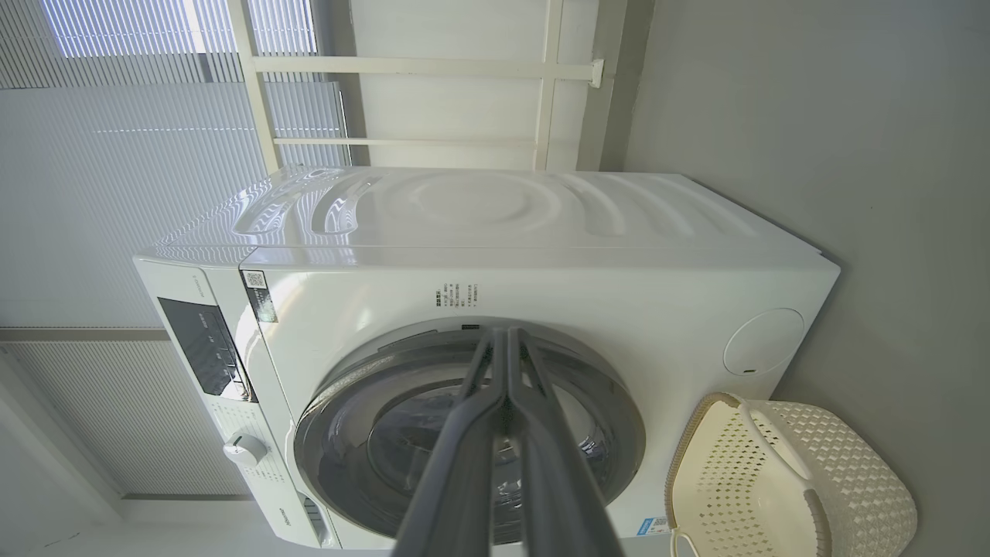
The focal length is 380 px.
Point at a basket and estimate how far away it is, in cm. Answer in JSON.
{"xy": [833, 501], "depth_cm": 31.4}
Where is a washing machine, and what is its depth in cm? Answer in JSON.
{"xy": [335, 285], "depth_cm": 38.0}
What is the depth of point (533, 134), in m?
1.084
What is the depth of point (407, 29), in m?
0.964
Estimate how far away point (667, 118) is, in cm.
83.5
